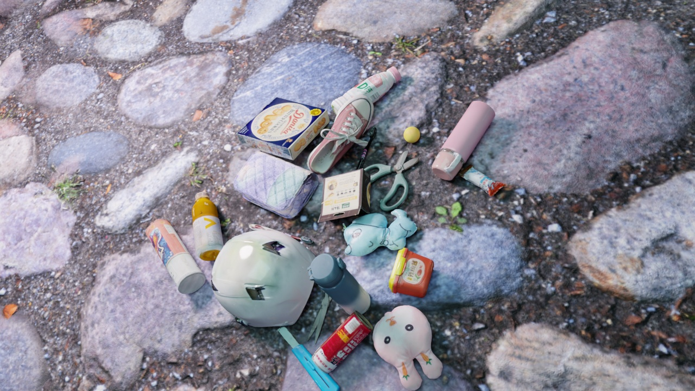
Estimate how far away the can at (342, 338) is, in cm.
103.3
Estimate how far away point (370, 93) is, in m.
1.29
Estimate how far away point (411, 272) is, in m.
1.01
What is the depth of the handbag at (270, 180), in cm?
127.2
